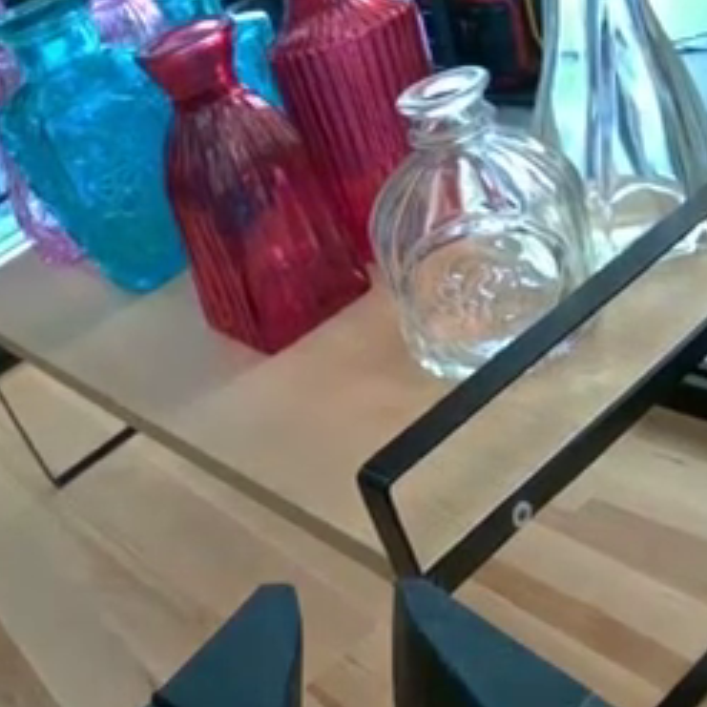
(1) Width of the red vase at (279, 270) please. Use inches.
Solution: 2.1 inches
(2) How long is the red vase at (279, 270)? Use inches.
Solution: 4.5 inches
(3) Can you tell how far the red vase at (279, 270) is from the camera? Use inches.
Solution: 13.4 inches
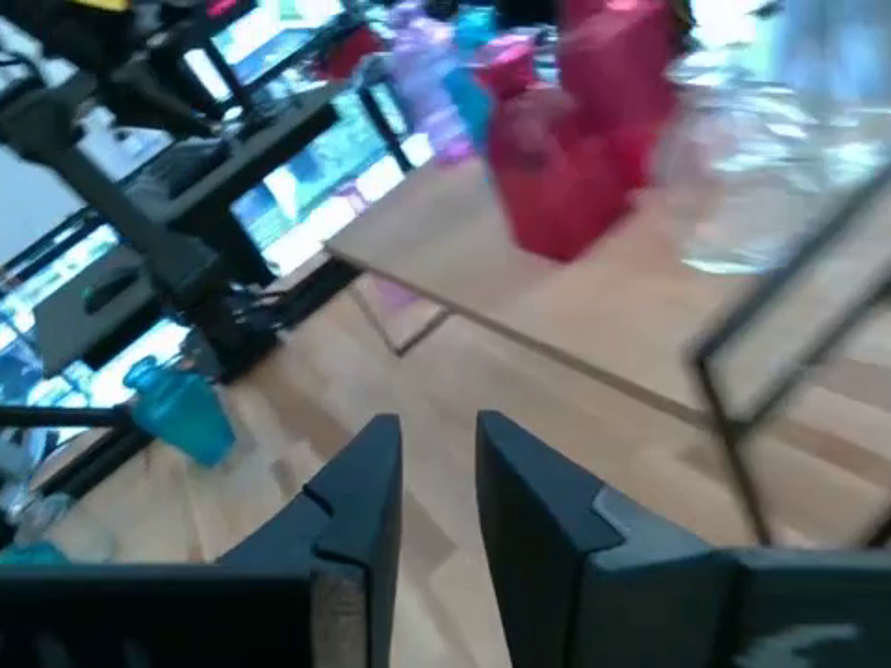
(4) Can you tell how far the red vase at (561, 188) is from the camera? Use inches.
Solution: 12.1 inches
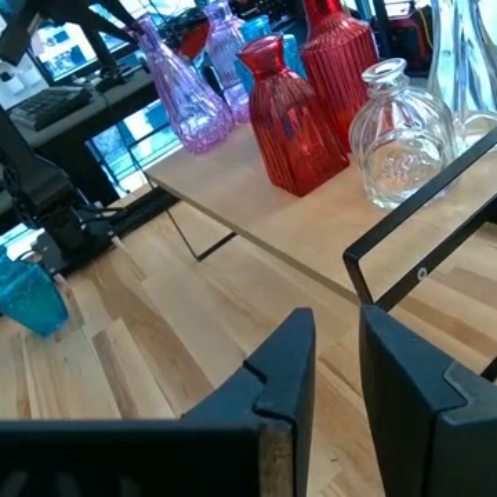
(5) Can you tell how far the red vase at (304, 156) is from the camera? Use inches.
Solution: 13.3 inches
